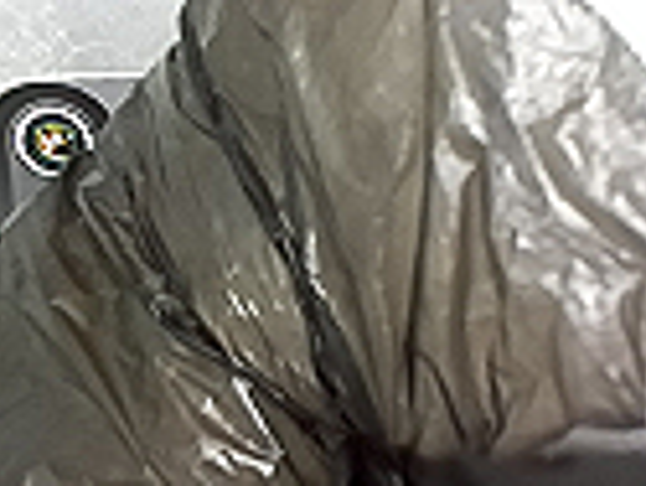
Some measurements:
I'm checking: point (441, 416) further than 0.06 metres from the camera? yes
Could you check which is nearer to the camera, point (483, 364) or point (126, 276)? point (483, 364)
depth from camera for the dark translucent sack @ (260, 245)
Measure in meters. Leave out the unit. 0.133
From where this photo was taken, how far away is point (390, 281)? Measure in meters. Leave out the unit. 0.124
